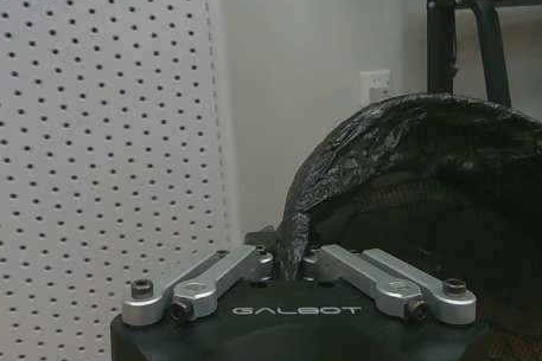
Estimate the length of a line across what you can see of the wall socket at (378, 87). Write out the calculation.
Physical size ≈ 7.5 cm
Edge pixels: (361, 88), (391, 87)
Size in pixels = √((391 − 361)² + (88 − 87)²) = 30 px
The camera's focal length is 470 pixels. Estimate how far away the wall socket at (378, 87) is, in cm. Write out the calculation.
Distance from the camera = focal length × physical size / size in pixels = 470 × 7.5 / 30 = 117.5 cm
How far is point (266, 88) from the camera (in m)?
1.04
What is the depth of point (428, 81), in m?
1.05
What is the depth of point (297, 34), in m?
1.04
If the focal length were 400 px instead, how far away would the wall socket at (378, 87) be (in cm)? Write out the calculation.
Distance from the camera = focal length × physical size / size in pixels = 400 × 7.5 / 30 = 100.0 cm
